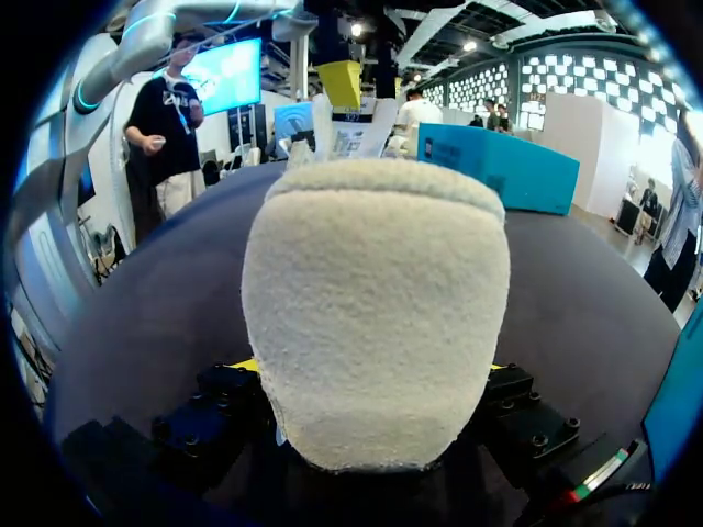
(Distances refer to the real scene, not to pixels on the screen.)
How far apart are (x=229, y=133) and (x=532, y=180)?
504.2 centimetres

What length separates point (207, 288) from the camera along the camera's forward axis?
7.52 inches

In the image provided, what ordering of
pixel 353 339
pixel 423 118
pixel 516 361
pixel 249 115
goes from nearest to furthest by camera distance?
pixel 353 339
pixel 516 361
pixel 423 118
pixel 249 115

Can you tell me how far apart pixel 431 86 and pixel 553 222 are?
23.763 ft

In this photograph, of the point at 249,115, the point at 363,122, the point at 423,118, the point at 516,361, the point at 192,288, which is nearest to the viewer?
the point at 516,361

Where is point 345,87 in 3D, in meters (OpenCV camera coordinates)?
(-0.014, -0.118, 0.115)

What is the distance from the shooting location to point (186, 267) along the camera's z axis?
0.723ft

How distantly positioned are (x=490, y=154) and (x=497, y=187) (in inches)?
2.48

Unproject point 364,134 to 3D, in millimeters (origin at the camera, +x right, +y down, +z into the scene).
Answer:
(-2, -111, 167)

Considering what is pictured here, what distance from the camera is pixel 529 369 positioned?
0.398ft

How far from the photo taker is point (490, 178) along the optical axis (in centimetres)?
33.5

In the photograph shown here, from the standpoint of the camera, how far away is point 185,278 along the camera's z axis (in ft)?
0.668

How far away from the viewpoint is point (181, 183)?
83.8 centimetres

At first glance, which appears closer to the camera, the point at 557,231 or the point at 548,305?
the point at 548,305

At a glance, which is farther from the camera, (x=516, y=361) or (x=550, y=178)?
(x=550, y=178)

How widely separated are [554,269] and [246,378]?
0.314m

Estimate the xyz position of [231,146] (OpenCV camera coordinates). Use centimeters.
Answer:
(-272.0, -247.9, 357.5)

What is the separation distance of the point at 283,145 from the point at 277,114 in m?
0.462

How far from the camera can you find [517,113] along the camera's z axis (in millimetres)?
3934

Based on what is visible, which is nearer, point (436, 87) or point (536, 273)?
point (536, 273)

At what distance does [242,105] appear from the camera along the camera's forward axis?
1.302 metres

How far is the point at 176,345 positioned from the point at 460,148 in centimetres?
50.7

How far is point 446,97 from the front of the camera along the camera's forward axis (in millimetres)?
5043
